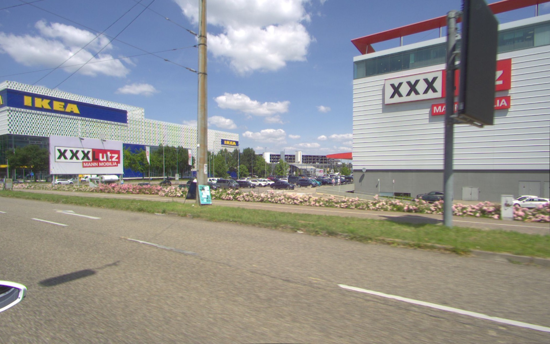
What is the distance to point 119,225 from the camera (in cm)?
898

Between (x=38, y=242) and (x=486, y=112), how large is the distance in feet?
36.6

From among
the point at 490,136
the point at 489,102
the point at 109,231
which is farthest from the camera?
the point at 490,136

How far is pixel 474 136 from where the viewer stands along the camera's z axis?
4495cm

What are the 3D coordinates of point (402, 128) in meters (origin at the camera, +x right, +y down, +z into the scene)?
(23.00, -8.42, 50.75)

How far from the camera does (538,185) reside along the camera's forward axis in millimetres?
41028

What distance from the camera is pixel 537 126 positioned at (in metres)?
40.7

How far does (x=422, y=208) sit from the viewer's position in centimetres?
1136

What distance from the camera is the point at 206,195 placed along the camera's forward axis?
12.8 metres

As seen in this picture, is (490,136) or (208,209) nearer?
(208,209)

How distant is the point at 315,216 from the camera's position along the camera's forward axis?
10046mm

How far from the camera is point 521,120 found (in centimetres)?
4172

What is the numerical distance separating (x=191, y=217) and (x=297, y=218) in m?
4.15

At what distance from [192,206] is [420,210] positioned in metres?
9.55

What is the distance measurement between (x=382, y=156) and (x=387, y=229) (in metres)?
48.4

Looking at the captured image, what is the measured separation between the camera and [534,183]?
4123cm

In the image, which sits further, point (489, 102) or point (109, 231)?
point (109, 231)

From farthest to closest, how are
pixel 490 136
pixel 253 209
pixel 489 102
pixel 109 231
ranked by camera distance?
pixel 490 136 → pixel 253 209 → pixel 109 231 → pixel 489 102

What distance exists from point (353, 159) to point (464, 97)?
167 ft

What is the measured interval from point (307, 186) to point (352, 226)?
1721 inches

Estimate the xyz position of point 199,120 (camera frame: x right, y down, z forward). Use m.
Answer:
(-3.44, -2.48, 12.78)

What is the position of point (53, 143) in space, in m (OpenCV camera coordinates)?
(-24.98, -3.66, 31.62)
